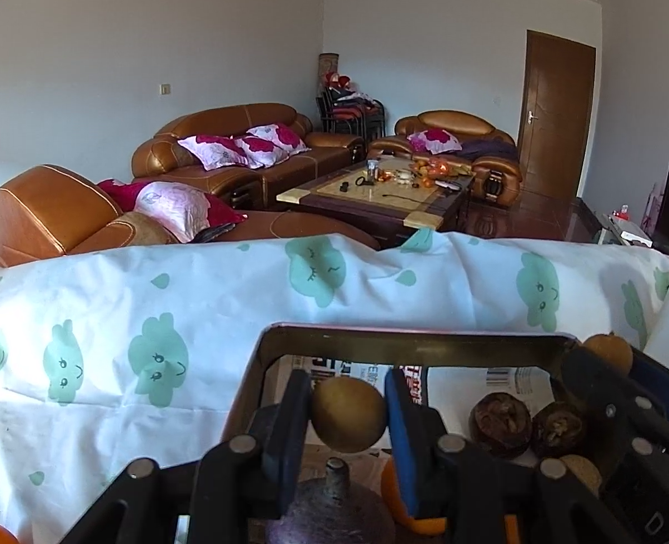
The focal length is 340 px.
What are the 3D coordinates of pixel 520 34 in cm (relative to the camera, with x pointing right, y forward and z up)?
(215.6, 285.3, 288.9)

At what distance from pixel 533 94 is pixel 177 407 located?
4470 millimetres

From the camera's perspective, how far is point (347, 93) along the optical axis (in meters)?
3.689

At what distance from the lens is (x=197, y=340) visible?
207mm

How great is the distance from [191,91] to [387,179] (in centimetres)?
192.1

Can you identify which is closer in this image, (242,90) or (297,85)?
(242,90)

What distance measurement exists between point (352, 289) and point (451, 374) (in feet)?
0.282

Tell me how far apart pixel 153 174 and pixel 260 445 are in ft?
8.065

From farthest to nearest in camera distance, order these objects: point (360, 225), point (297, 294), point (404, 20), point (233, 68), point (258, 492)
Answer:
point (404, 20) → point (233, 68) → point (360, 225) → point (297, 294) → point (258, 492)

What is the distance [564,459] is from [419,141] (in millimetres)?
3505

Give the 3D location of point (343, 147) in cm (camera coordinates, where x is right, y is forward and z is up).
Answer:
(7.8, 318.4, 122.2)

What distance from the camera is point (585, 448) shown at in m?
0.138

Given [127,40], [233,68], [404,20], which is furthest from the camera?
[404,20]

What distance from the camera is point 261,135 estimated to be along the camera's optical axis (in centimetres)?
269.4

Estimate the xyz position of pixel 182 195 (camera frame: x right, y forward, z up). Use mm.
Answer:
(-580, 1188, 296)

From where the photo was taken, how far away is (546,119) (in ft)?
10.585

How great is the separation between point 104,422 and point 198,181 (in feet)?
6.249

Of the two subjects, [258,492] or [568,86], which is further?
[568,86]

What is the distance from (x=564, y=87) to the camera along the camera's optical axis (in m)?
2.937

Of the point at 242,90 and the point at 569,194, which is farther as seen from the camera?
the point at 569,194

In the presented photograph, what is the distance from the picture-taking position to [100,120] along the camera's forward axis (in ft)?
5.903

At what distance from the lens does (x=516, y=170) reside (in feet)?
9.207

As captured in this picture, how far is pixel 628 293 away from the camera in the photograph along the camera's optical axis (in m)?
0.228
